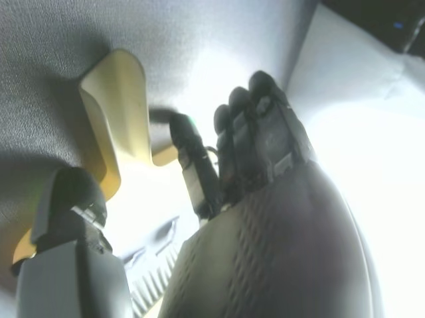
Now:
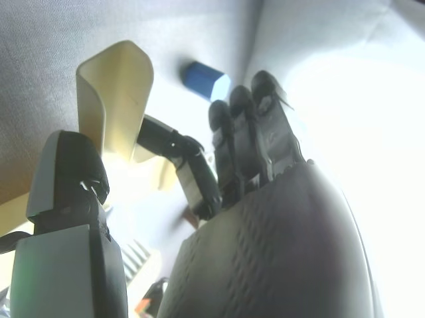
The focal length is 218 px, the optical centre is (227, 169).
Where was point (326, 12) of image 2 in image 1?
[349, 75]
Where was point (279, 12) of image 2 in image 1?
[309, 71]
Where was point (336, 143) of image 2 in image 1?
[357, 177]
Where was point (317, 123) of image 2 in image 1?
[340, 160]
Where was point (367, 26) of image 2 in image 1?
[384, 89]
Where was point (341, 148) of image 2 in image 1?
[362, 182]
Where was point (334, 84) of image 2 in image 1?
[355, 130]
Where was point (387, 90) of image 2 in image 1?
[402, 138]
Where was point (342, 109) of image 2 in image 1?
[363, 150]
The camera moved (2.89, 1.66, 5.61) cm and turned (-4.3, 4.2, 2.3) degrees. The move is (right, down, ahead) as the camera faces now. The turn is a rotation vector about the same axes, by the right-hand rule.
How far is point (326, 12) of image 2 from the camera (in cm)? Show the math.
In image 1: (349, 75)
Lens distortion: small
With the camera's turn undone = (349, 75) rotated by (4.3, -4.2, -2.3) degrees = (329, 54)
Disparity in y = 54 - 12 = 42 px
Pixels from centre = 54 - 169 = -115 px
Depth = (focal length * move down - pixels from centre * move ahead) / disparity = (218 * 1.66 - (-115) * 5.61) / 42 = (361.88 - (-645.15)) / 42 = 1007.03 / 42 = 24.0 cm
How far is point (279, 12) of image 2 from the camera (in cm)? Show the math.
In image 1: (309, 71)
Lens distortion: small
With the camera's turn undone = (309, 71) rotated by (4.3, -4.2, -2.3) degrees = (290, 50)
Disparity in y = 50 - 12 = 38 px
Pixels from centre = 50 - 169 = -119 px
Depth = (focal length * move down - pixels from centre * move ahead) / disparity = (218 * 1.66 - (-119) * 5.61) / 38 = (361.88 - (-667.59)) / 38 = 1029.47 / 38 = 27.1 cm
